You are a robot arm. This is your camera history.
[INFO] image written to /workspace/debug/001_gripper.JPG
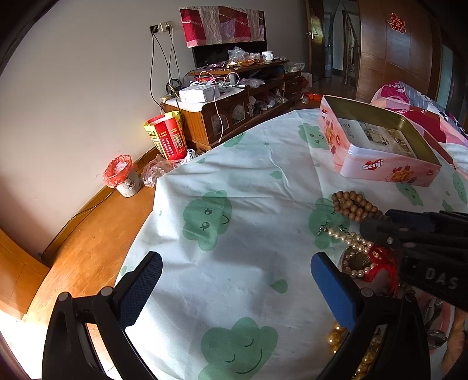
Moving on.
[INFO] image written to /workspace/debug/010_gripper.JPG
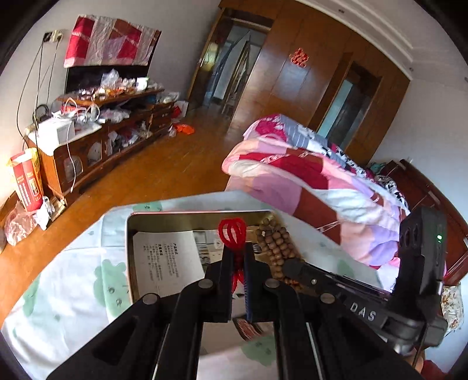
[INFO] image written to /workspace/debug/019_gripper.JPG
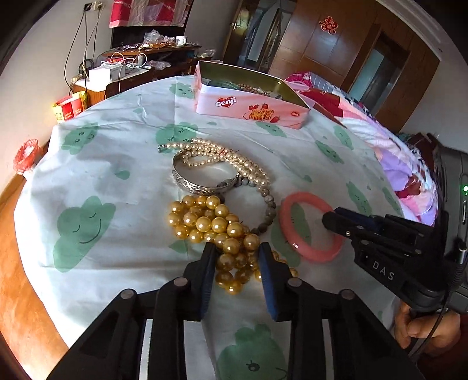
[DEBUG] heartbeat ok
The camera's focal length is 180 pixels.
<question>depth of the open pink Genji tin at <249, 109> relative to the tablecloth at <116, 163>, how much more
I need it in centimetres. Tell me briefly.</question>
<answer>Estimated 11.3 centimetres.</answer>
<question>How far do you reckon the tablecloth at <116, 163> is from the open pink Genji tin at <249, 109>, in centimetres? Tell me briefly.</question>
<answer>Roughly 20.3 centimetres in a straight line.</answer>
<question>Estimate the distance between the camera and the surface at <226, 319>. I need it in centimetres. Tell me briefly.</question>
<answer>Estimated at 9.3 centimetres.</answer>
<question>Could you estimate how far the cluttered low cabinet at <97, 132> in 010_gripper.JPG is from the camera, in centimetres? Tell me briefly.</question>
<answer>Somewhere near 76.1 centimetres.</answer>
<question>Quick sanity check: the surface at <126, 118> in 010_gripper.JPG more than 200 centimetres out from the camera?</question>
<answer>nope</answer>
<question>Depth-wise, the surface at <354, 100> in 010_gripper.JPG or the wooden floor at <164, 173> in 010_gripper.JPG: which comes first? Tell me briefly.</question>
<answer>The wooden floor at <164, 173> in 010_gripper.JPG, I think.</answer>
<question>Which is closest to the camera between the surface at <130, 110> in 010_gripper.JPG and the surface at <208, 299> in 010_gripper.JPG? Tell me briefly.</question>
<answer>The surface at <208, 299> in 010_gripper.JPG, it seems.</answer>
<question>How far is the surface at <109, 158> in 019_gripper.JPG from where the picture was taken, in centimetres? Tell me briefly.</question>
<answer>About 13.7 centimetres.</answer>
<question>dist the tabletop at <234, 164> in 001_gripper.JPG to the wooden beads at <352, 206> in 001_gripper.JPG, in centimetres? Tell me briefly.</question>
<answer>Roughly 13.9 centimetres.</answer>
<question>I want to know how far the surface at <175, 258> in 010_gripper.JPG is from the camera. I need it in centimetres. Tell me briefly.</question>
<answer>I'd estimate 19.6 centimetres.</answer>
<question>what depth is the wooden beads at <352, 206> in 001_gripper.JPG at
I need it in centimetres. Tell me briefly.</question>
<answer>Around 14.1 centimetres.</answer>
